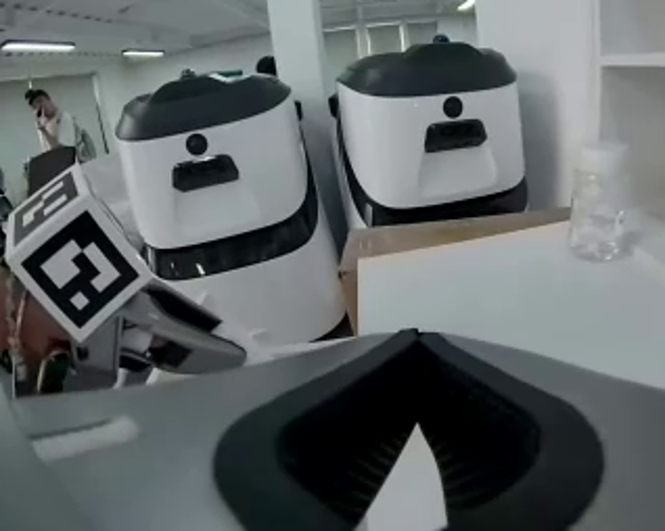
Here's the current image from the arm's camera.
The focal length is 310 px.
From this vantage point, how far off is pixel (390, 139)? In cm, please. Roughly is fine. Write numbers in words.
Seventy centimetres.
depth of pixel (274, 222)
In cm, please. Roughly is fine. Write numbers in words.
Eighty-seven centimetres.
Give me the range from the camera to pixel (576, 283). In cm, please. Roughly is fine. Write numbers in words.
Thirty centimetres.
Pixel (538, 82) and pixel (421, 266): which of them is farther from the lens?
Pixel (538, 82).
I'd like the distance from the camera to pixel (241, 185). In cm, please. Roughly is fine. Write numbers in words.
Eighty-two centimetres.
